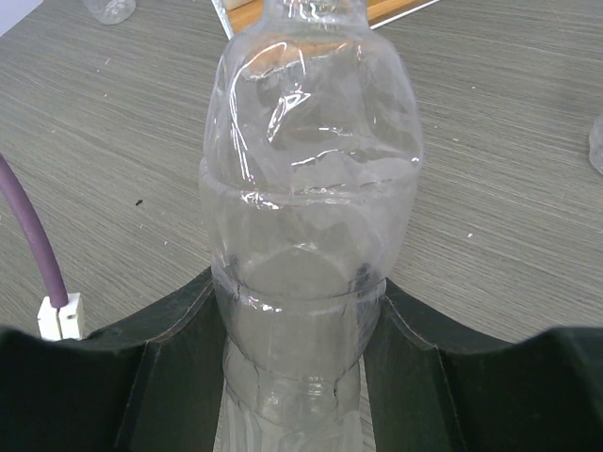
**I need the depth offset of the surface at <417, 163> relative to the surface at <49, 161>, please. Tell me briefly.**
Approximately -9.5 cm.

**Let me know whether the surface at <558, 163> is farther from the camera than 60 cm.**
No

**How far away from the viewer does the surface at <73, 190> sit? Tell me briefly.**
37.5 cm, roughly.

